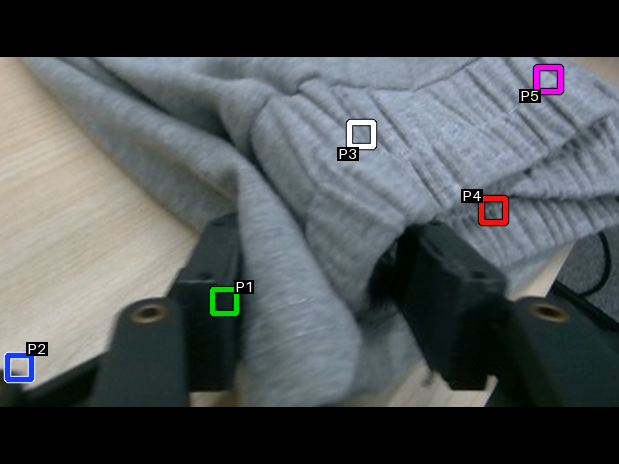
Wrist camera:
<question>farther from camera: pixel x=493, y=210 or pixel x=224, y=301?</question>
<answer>pixel x=493, y=210</answer>
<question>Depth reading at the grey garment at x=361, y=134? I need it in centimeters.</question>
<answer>10.3</answer>
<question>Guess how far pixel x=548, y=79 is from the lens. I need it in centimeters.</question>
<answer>11.4</answer>
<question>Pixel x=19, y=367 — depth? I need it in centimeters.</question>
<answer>9.0</answer>
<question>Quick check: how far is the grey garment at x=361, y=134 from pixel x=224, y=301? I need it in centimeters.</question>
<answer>5.8</answer>
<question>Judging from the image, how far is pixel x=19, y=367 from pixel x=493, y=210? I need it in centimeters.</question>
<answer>12.5</answer>
